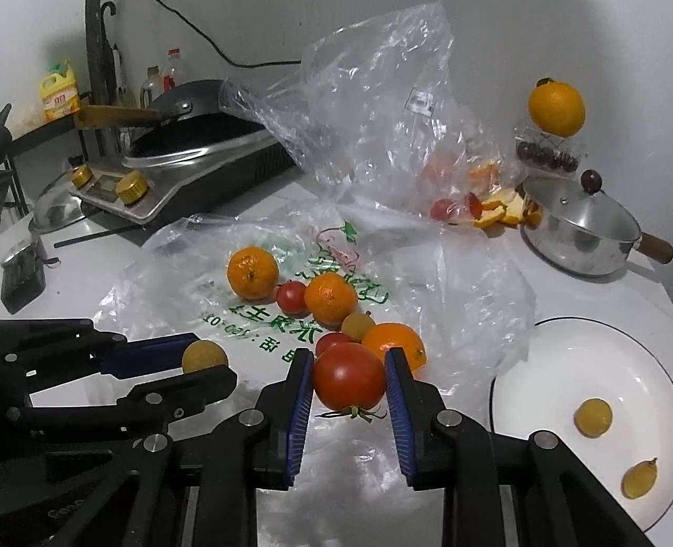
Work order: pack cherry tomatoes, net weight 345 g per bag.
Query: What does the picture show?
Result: Black robot grippers work over a white kitchen counter with fruit on a clear plastic bag, a white plate, a lidded pot and a pan on a cooker.
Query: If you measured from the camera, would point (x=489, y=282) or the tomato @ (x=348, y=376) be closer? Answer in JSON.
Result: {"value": "tomato @ (x=348, y=376)"}
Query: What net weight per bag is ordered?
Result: 345 g
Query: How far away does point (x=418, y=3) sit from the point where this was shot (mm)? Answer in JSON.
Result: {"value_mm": 433}
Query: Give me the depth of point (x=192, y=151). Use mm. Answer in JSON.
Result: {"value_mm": 381}
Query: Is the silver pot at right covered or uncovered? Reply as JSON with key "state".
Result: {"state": "covered"}
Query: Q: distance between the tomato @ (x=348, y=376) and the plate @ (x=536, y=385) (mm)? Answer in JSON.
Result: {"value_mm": 163}
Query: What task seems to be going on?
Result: Picking up and sorting fruit
